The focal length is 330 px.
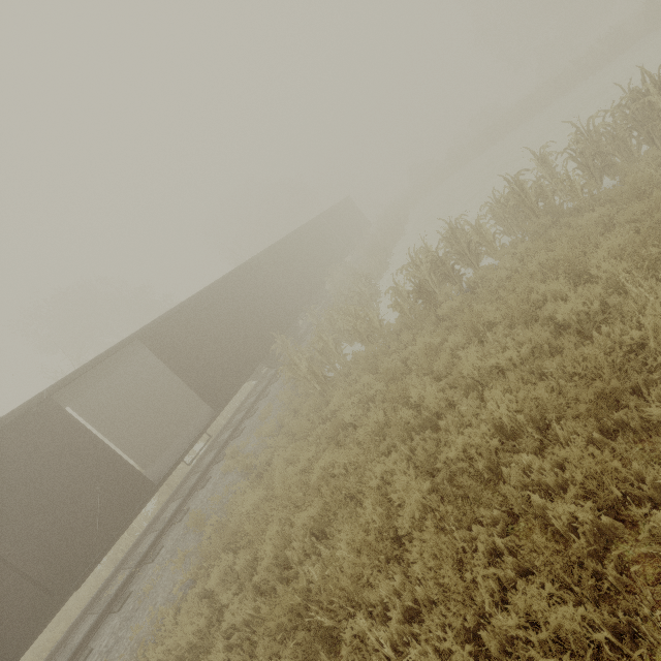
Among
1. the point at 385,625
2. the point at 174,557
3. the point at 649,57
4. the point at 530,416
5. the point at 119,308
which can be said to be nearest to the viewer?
the point at 385,625

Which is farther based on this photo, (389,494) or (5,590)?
(5,590)

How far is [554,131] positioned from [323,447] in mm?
23095

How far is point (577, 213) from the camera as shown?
310 inches

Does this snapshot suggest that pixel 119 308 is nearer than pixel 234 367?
No

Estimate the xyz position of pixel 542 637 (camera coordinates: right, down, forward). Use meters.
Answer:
(1.65, 2.39, 2.57)

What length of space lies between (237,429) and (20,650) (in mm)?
6896

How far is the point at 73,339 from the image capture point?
3105 centimetres

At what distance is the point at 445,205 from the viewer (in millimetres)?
25812

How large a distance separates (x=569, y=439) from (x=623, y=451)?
1.57 ft

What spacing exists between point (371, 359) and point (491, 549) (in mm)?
6070

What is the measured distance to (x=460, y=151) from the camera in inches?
1363

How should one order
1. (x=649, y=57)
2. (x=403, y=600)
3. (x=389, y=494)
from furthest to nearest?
(x=649, y=57), (x=389, y=494), (x=403, y=600)

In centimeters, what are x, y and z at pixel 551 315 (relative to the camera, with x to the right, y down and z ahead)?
(378, -26, 566)

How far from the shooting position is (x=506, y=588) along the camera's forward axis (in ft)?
10.8

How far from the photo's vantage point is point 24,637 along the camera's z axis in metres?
6.04

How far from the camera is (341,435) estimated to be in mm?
7488

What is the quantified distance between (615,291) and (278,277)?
1501cm

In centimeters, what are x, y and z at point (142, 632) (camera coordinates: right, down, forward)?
(-366, 587, 642)

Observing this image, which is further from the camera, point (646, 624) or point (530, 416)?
point (530, 416)

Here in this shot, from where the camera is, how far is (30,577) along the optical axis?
640cm

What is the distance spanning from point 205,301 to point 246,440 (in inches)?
220
